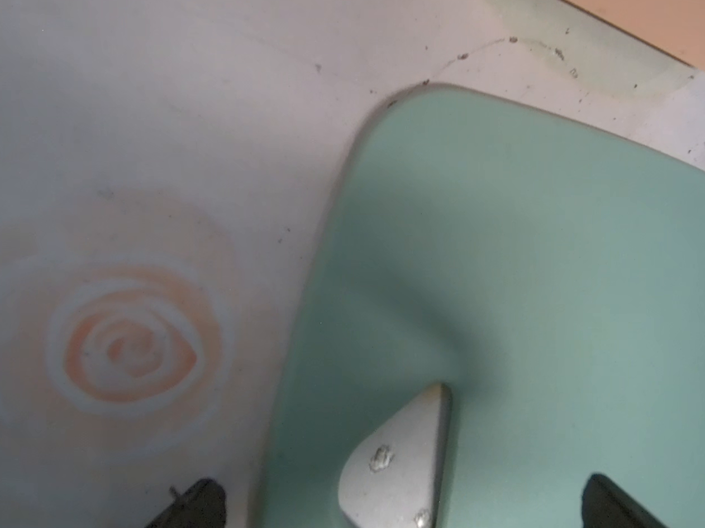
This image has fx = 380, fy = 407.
How long is a straight line from the fingertips to the cutting board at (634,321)? Tell me briefly. Distance from the fingertips to the cutting board: 10.9 centimetres.
